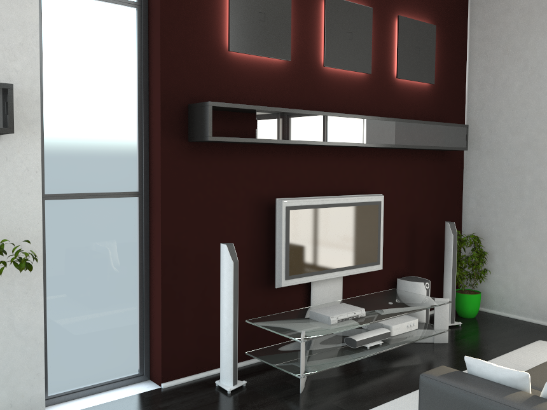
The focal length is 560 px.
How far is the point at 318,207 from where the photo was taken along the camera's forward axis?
5.29m

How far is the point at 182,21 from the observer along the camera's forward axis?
14.7 feet

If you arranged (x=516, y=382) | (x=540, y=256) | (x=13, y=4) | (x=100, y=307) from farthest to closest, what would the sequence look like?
(x=540, y=256) > (x=100, y=307) > (x=13, y=4) > (x=516, y=382)

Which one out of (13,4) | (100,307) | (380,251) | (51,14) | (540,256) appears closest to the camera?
(13,4)

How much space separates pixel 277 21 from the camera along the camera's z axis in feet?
16.5

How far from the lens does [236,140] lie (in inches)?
178

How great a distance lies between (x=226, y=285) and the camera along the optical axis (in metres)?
4.49

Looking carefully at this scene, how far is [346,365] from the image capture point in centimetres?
508

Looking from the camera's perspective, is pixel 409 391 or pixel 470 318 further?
pixel 470 318

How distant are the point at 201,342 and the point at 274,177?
1586 millimetres

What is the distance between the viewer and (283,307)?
5.35m

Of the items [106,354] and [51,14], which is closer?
[51,14]

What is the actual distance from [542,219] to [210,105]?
419cm

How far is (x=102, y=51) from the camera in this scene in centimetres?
431

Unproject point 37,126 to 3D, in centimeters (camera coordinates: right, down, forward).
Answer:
(-160, -54, 384)

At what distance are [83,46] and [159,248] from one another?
1.64 m

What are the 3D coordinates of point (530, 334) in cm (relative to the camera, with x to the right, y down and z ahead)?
(276, 139, 604)

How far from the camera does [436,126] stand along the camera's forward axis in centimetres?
619

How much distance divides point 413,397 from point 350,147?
2.50 metres

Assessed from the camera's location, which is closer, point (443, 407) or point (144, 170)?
point (443, 407)

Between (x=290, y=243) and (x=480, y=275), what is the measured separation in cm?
291

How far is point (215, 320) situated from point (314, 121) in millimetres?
1957

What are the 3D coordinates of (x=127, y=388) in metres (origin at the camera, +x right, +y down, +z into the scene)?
(-1.17, 1.47, 4.55)
